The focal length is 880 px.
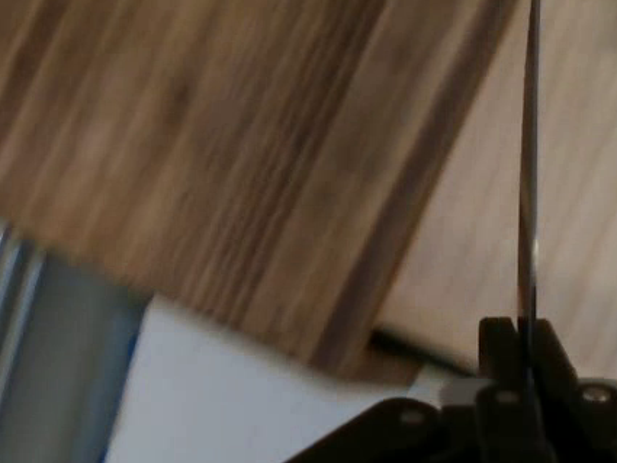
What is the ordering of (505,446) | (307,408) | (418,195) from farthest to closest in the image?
(307,408), (418,195), (505,446)

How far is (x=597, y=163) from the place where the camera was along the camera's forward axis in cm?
46.4

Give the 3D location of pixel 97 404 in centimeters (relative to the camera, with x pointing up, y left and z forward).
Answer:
(-10.3, 12.5, 53.7)

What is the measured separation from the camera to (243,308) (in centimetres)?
37.7

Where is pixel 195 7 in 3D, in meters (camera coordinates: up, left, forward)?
(0.106, 0.053, 0.418)

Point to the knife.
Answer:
(530, 144)

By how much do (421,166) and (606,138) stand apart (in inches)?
5.93

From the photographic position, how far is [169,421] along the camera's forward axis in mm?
520

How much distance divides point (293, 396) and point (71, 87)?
0.674 feet

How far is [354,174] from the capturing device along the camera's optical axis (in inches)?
14.77

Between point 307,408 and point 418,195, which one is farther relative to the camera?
point 307,408

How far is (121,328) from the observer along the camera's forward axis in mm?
541

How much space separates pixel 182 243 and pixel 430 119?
0.401 feet

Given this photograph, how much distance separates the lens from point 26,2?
1.472ft

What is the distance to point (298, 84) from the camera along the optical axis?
39.6cm

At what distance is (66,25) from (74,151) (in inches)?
2.57

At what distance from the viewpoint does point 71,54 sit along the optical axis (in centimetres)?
43.4

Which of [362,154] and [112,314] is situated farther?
[112,314]
